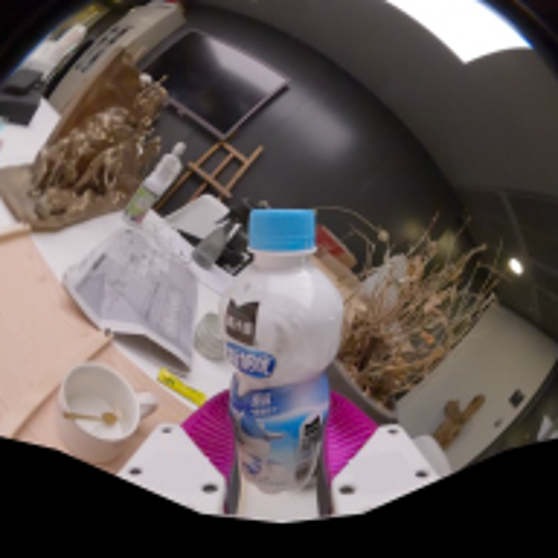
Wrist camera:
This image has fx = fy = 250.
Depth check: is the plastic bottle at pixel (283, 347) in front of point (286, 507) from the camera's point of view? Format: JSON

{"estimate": true}

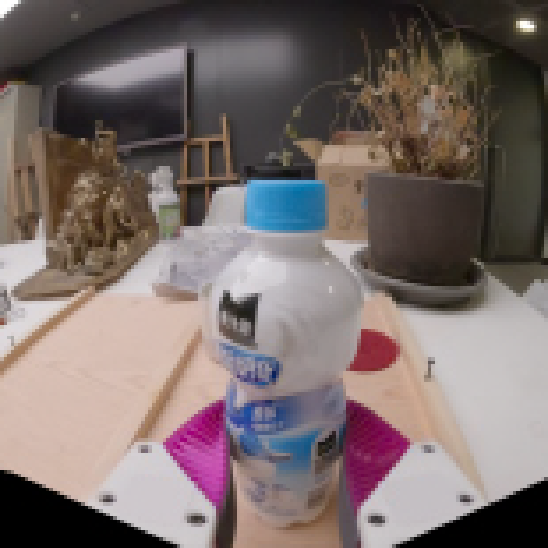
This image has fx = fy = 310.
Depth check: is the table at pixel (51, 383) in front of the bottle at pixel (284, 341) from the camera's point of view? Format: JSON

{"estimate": false}

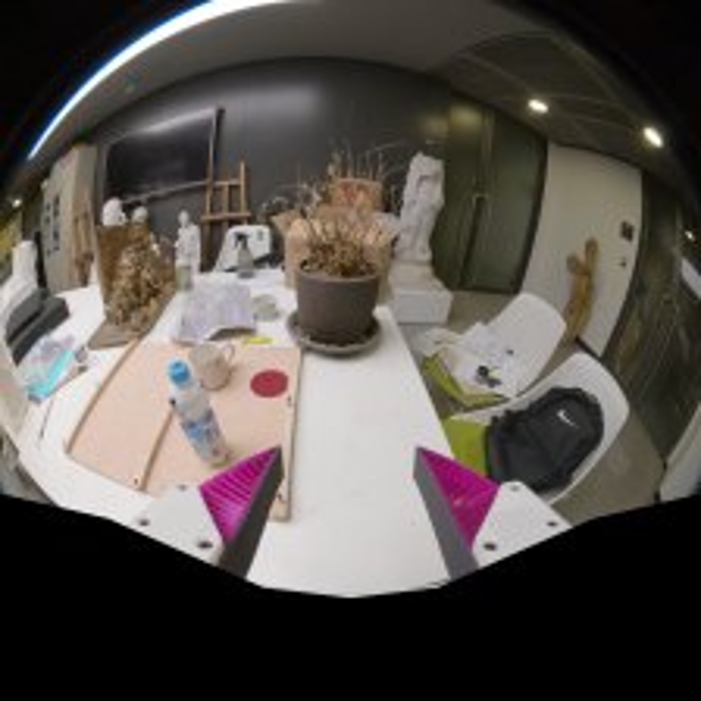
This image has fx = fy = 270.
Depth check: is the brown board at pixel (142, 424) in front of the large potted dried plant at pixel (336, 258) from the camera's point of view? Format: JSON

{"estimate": true}

